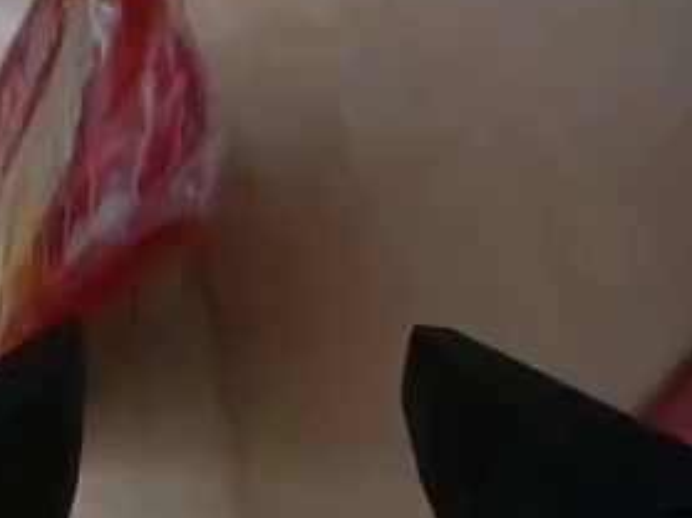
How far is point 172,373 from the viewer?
179 mm

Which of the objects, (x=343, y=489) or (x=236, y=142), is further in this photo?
(x=236, y=142)

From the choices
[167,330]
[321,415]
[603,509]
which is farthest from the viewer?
[167,330]

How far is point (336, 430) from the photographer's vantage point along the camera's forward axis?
0.15m

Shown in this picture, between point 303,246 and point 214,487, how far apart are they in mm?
54

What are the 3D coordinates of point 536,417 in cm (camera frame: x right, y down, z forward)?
(1.7, 1.5, 8.0)

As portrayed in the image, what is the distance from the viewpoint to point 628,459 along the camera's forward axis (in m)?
0.07

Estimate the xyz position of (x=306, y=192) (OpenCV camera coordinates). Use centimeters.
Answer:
(-0.9, -1.5, 18.3)

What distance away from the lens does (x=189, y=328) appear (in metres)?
0.18

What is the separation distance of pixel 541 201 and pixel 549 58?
32 mm

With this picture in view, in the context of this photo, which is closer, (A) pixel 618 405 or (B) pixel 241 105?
(A) pixel 618 405

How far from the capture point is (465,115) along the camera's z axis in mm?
170

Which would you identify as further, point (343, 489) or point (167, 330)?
point (167, 330)

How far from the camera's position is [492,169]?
0.16 meters

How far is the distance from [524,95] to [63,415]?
11.4 cm

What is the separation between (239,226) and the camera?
188 millimetres

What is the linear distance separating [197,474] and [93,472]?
1.20 inches

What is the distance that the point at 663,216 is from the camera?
14.3cm

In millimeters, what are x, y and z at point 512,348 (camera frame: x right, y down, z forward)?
(27, 15, 146)

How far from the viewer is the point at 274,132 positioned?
0.20 metres

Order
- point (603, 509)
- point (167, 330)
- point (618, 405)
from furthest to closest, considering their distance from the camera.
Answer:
point (167, 330)
point (618, 405)
point (603, 509)

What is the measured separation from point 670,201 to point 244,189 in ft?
0.30

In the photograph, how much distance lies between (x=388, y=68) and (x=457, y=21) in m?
0.02
